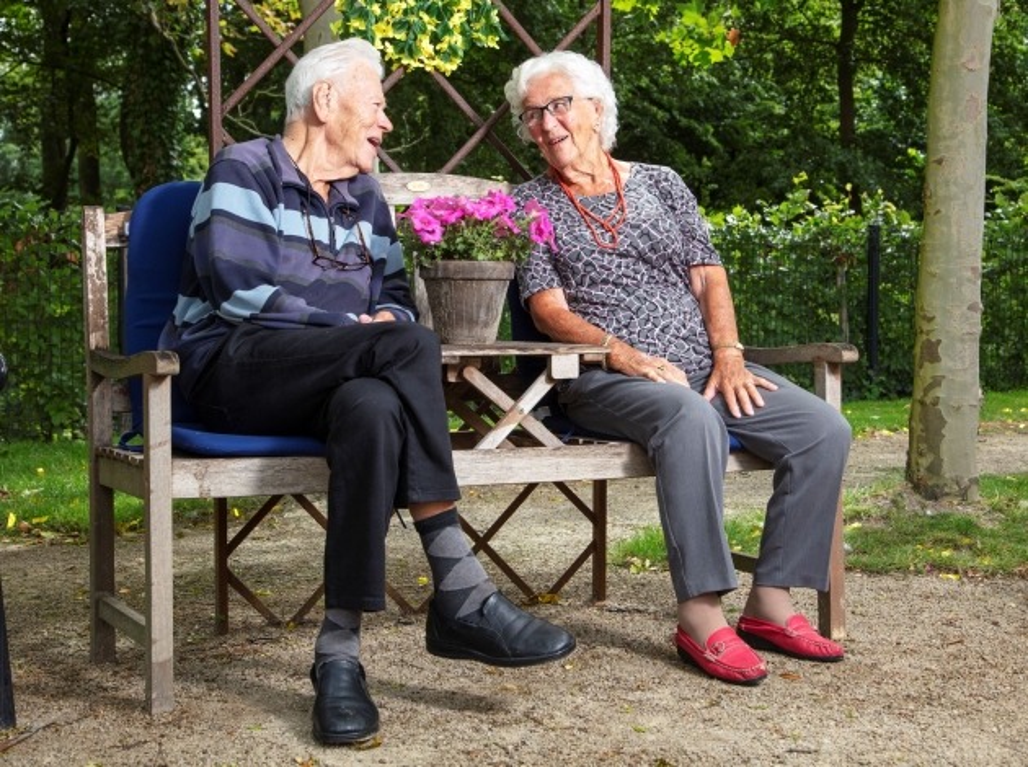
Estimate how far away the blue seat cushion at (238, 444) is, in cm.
355.1
